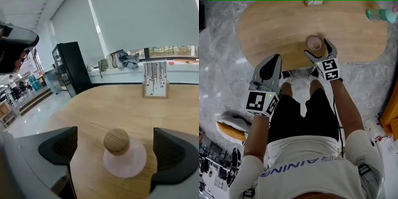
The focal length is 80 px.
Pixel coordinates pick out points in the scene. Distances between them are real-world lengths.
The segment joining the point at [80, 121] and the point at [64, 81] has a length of 140 centimetres.
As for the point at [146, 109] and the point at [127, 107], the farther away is the point at [127, 107].
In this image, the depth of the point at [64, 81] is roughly 146 centimetres.
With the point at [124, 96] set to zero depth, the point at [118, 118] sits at -9 centimetres.
